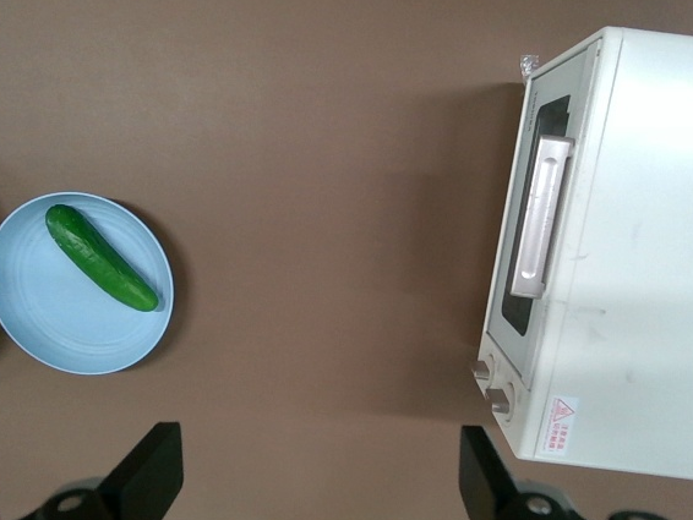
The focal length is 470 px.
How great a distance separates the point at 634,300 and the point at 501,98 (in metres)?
0.291

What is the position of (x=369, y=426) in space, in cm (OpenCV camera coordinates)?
(3.0, 22.1, 62.3)

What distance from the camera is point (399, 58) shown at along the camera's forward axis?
0.545 meters

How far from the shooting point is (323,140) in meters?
0.562

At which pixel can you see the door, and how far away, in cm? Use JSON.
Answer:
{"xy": [528, 231], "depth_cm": 38.9}

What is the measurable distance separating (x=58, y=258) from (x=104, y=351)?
12.8cm

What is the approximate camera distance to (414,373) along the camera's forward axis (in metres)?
0.609

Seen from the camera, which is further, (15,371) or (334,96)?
(15,371)

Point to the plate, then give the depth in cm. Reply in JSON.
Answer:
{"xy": [36, 324], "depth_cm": 59.0}

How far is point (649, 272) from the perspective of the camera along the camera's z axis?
36.7 cm

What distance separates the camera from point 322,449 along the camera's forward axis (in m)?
0.629

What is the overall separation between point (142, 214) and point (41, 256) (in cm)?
13.6

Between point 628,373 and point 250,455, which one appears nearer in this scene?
point 628,373

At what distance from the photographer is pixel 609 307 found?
37.3cm

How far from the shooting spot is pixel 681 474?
0.400 metres

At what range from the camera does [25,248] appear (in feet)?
1.895

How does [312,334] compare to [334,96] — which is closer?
[334,96]

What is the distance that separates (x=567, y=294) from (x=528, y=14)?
1.151 ft

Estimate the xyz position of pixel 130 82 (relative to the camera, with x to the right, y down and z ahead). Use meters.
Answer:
(-0.251, -0.206, 0.553)
